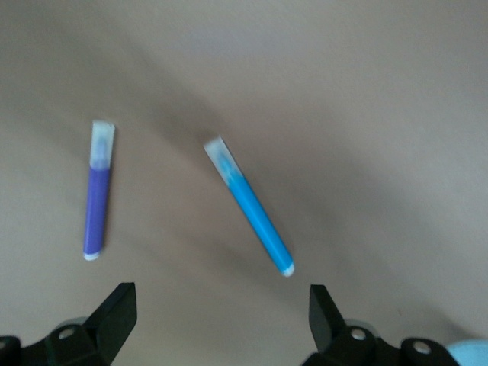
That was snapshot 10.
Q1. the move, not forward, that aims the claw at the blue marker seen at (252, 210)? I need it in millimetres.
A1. Right 17 millimeters / up 30 millimeters.

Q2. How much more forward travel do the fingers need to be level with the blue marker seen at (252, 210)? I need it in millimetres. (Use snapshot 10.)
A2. 80 millimeters.

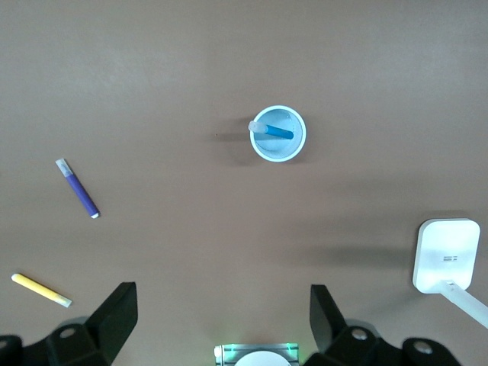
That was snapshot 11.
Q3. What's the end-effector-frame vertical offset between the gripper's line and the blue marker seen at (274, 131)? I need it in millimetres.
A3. Up 110 millimeters.

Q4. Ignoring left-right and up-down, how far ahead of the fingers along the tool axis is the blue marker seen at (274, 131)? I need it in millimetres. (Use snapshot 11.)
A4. 366 millimeters.

